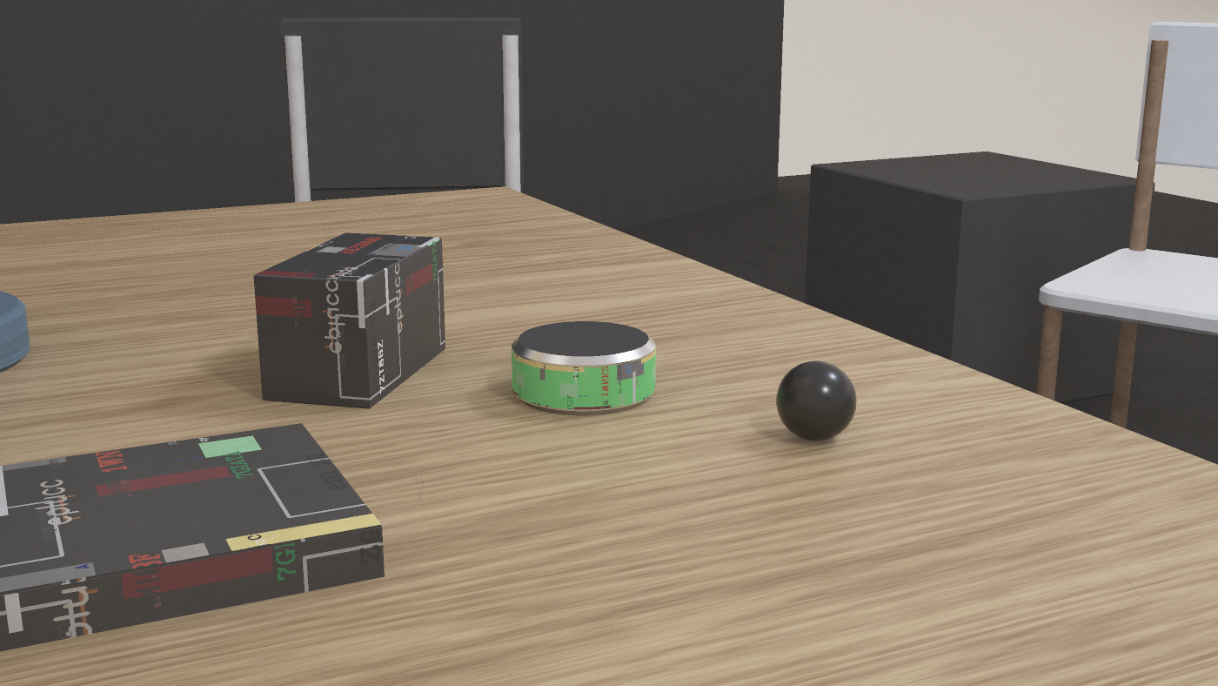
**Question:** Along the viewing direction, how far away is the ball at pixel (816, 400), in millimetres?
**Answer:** 703mm

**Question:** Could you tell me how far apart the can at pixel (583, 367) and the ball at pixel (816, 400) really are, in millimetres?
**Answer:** 134mm

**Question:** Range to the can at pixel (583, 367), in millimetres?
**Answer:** 754mm

